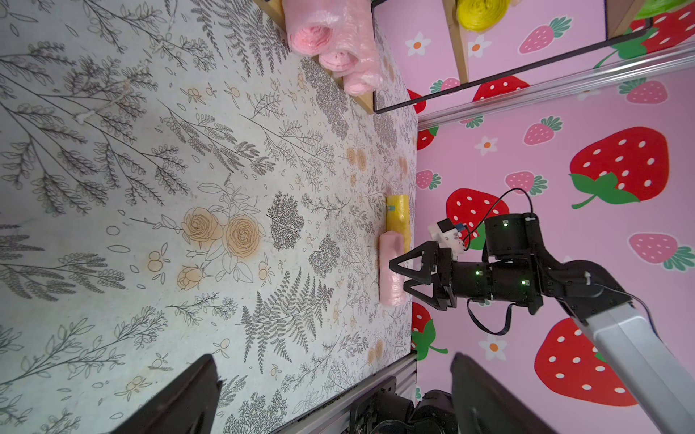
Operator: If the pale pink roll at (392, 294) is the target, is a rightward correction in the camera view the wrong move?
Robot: No
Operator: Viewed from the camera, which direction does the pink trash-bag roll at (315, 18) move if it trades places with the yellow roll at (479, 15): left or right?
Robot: Right
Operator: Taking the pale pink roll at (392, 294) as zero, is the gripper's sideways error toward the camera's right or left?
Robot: Left
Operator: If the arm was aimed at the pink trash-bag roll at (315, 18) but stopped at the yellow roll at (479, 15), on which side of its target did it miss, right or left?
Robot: Right
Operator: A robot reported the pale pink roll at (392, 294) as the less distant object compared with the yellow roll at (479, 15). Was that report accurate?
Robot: No
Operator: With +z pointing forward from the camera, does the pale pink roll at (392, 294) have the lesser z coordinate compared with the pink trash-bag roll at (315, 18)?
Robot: No
